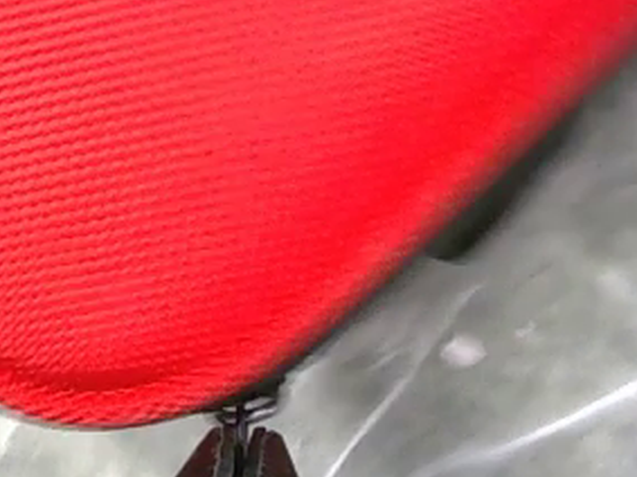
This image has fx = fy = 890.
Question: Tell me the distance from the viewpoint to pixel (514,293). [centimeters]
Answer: 20.8 cm

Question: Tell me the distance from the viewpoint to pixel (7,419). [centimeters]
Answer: 21.0 cm

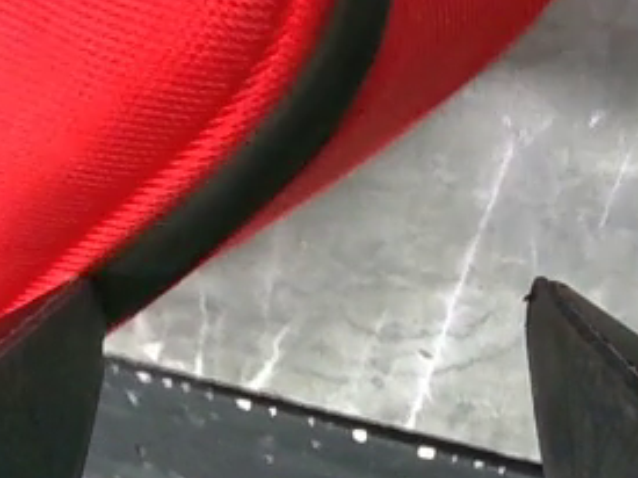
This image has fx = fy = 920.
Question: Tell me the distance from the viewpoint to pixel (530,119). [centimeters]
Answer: 19.0 cm

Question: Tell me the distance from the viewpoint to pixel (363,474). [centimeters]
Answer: 26.8 cm

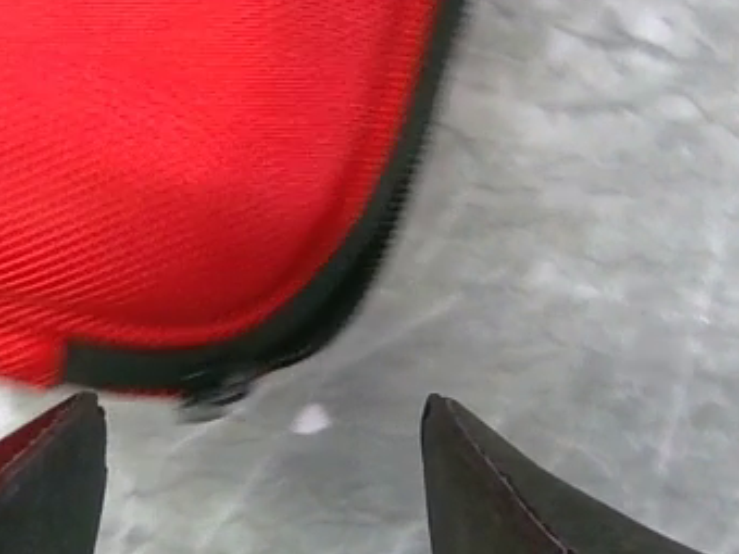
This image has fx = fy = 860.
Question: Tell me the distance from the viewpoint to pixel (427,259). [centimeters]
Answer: 24.7 cm

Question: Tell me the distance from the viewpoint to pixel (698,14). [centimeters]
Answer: 26.1 cm

